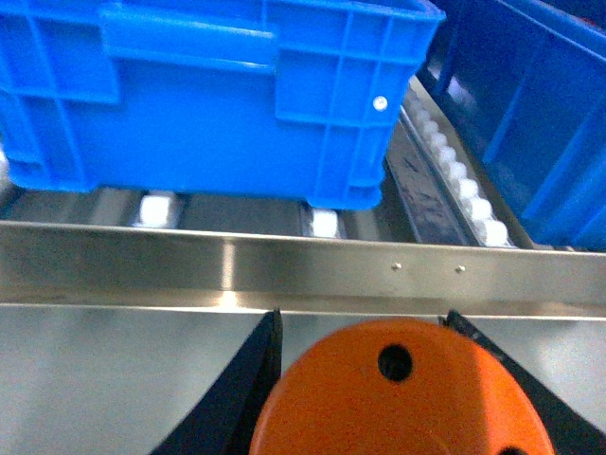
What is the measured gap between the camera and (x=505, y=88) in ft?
1.360

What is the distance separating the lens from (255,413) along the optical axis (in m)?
0.071

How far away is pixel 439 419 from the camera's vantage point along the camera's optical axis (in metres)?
0.060

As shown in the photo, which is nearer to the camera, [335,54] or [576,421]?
[576,421]

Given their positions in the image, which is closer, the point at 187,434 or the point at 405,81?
the point at 187,434

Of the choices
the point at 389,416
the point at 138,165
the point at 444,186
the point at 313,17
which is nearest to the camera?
the point at 389,416

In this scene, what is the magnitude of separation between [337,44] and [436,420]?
0.235 metres

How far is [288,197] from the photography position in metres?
0.320

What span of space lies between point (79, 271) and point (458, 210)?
13.31 inches

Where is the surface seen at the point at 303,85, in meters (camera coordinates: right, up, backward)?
(-0.004, 0.101, -0.255)

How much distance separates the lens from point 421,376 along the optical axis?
6.4cm

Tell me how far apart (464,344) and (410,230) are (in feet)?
0.912

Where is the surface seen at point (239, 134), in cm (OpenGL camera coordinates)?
(-5.1, 7.4, -27.4)

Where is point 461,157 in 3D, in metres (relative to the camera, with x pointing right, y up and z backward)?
(0.203, 0.104, -0.504)

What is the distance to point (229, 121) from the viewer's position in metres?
0.267

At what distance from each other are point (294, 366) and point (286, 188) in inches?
9.93

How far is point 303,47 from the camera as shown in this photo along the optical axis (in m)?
0.235

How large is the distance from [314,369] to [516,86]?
1.402 ft

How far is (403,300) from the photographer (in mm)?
322

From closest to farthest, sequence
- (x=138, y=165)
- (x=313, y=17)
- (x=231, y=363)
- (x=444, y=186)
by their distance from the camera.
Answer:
(x=231, y=363), (x=313, y=17), (x=138, y=165), (x=444, y=186)

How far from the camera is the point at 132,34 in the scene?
0.217 metres

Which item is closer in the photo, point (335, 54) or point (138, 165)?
point (335, 54)

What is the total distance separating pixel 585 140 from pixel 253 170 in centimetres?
27.0
